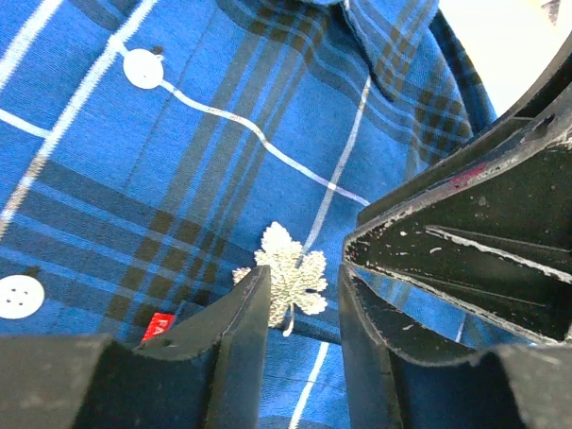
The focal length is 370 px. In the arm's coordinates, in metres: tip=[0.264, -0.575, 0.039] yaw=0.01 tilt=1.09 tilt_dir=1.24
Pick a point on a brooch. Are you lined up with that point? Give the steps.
Brooch: at (290, 274)
Going straight down, the gripper lands at: (292, 274)
Gap right in the picture ≈ -0.001 m
Gap up in the picture ≈ 0.000 m
Picture right, in the arm's axes = (cos(yaw), sin(yaw)) = (cos(0.01), sin(0.01)) = (1.000, 0.010)
Picture up, in the arm's axes = (-sin(yaw), cos(yaw)) = (-0.010, 1.000)
Move = gap right × picture right + gap up × picture up = -0.001 × (1.000, 0.010) + 0.000 × (-0.010, 1.000) = (-0.001, 0.000) m
Target = tip + move = (0.264, -0.575) + (-0.001, 0.000) = (0.263, -0.575) m
Distance to move = √((-0.001)² + 0.000²) = 0.001 m
Lined up (within 0.02 m)? 0.001 < 0.02, so yes
